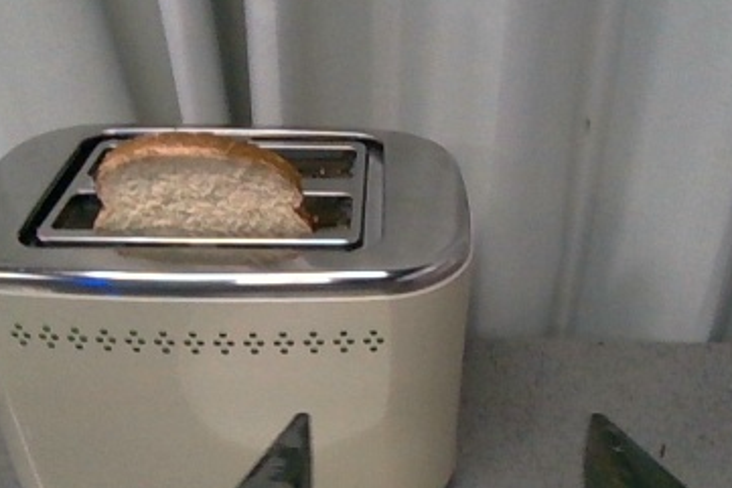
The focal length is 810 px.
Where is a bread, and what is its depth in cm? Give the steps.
Position in the image: (169, 185)
Opposite edges: (96, 182), (300, 187)
Size in the image = √((300 - 96)² + (187 - 182)²) = 204 px
True size ≈ 9.3 cm
Depth = focal length · true size / size in the image = 810 · 9.3 / 204 = 36.9 cm
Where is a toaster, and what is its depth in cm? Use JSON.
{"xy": [147, 361], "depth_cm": 37.3}
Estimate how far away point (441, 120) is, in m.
0.553
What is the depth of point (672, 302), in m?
0.592
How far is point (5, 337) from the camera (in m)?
0.370
